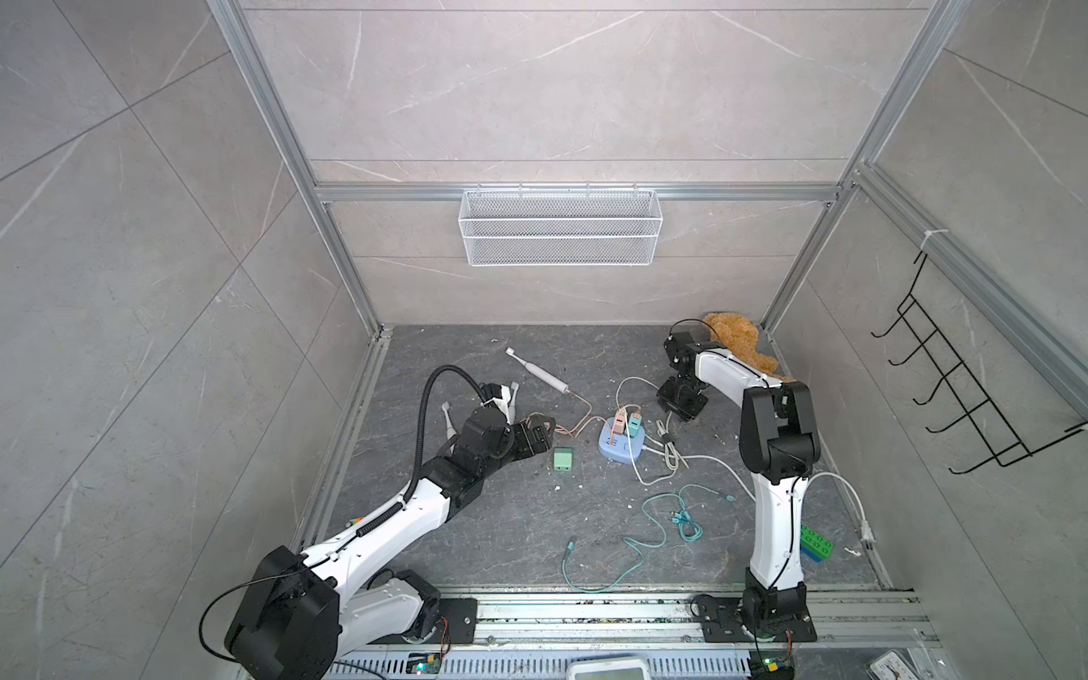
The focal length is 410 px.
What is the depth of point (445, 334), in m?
1.218
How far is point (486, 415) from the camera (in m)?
0.638
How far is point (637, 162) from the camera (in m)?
0.897
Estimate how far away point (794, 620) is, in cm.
68.8
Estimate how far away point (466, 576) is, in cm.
80.4
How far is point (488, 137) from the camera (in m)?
0.849
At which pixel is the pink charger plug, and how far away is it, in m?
(619, 421), 0.936 m
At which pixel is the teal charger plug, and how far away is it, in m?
(635, 420), 0.936 m
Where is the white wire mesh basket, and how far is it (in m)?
(585, 233), 0.900 m
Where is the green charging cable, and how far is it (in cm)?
(712, 489), 91.3 cm
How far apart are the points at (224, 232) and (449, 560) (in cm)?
72.0
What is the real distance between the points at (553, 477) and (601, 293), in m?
0.536
